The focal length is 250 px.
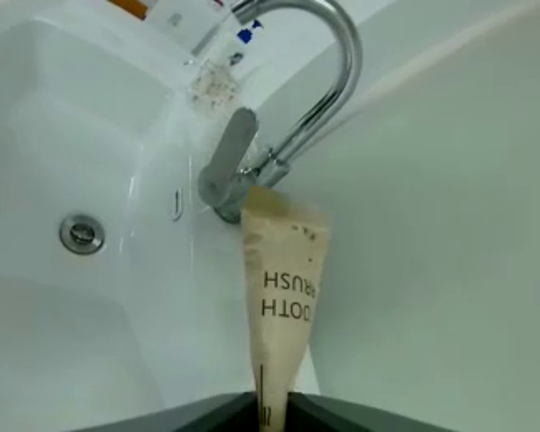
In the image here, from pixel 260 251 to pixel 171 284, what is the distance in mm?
189

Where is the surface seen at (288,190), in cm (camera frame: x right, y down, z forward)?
(4.1, -6.0, 58.3)

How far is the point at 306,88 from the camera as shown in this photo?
1.675 feet

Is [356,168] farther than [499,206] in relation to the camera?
Yes

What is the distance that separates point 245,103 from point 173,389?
1.733 feet

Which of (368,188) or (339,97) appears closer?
(339,97)

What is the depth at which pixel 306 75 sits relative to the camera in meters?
0.489

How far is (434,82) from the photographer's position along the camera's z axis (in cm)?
43.8

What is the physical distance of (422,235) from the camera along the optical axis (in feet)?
1.164

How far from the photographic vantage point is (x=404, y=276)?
34.9 centimetres

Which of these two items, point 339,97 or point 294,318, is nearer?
point 294,318

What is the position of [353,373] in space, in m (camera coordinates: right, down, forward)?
(0.134, 0.245, 0.334)

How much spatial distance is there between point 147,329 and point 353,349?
309 millimetres

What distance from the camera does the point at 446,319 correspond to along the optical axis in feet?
0.931

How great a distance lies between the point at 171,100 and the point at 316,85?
0.288 meters

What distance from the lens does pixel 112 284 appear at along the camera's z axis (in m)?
0.300

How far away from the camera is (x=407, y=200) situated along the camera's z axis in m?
0.393

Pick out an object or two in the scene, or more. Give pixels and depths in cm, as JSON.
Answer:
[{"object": "tan paper toothbrush packet", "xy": [279, 294], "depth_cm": 10.5}, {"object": "curved chrome tap", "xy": [231, 166], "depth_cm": 25.2}]
